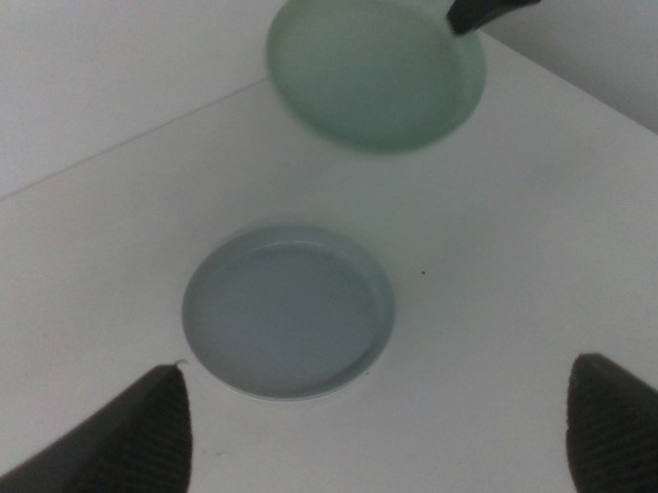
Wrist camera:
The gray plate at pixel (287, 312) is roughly 18 centimeters across.
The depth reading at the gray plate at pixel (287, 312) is 55 centimeters.
